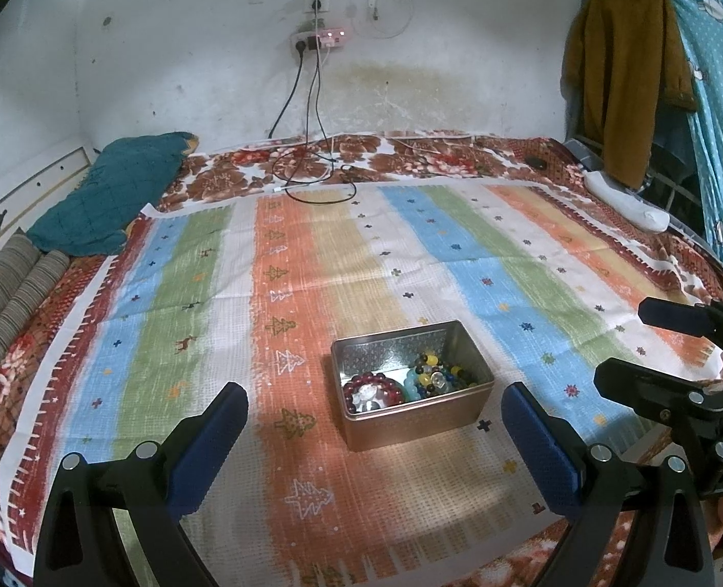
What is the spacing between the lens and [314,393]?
325 millimetres

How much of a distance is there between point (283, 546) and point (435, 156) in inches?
43.30

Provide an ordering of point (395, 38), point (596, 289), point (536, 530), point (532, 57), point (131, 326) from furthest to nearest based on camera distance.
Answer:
point (532, 57) > point (395, 38) > point (596, 289) > point (131, 326) > point (536, 530)

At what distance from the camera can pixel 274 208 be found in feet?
2.301

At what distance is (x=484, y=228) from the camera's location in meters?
0.643

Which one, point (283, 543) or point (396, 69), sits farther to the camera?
point (396, 69)

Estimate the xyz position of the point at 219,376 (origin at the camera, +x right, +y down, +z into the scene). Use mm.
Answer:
(-169, 97, 336)

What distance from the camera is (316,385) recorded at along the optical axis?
33.4 centimetres

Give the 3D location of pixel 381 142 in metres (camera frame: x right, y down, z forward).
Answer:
(0.069, -0.535, 1.021)

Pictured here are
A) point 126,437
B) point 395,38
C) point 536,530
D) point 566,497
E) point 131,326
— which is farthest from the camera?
point 395,38

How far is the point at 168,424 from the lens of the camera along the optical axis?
278 mm

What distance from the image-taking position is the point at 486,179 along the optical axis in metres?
0.931

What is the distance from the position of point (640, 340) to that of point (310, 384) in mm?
520

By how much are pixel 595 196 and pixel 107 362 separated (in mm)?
1455

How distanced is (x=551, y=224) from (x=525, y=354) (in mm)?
506

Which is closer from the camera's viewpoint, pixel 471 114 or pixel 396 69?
pixel 396 69

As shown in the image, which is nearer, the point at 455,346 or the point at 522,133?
the point at 455,346

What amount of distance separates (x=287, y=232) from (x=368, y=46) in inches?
31.33

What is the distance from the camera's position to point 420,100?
1.014 meters

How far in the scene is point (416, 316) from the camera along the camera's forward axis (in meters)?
0.430

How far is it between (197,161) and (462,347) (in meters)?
1.051

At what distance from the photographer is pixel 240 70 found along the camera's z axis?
0.825 meters

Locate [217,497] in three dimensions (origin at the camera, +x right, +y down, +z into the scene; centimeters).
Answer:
(-13.2, 18.2, 21.9)
